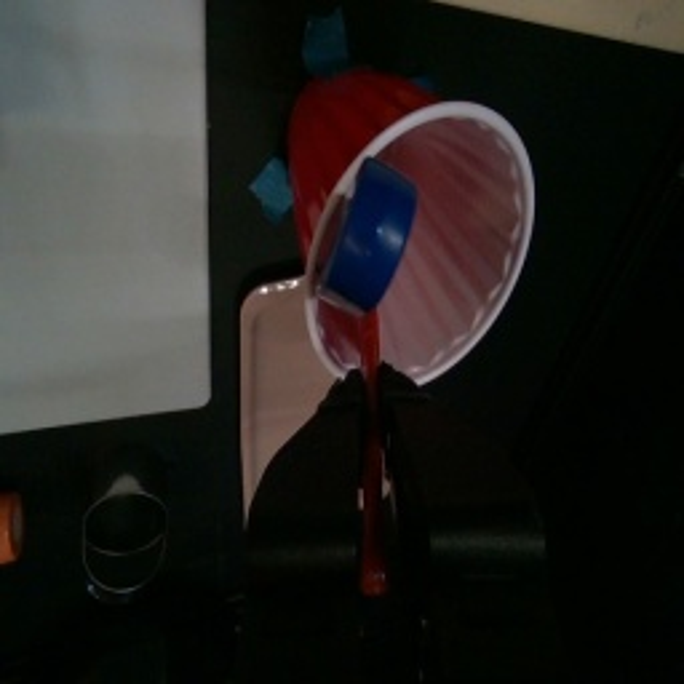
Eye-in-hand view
Which is closer to the camera if you compare the red knife @ (375,495) and the pink tray @ (271,375)? -> red knife
Judging from the image, how far is the pink tray @ (271,375) from the point at (466,316) in inches? Digits only. -> 6.5
How far away does the point at (661,161) sit from the point where this was shot in inches? Digits only. -> 13.0
What's the range from the camera to the round metal cutter @ (121,535) in inches? Digits only. -> 12.6
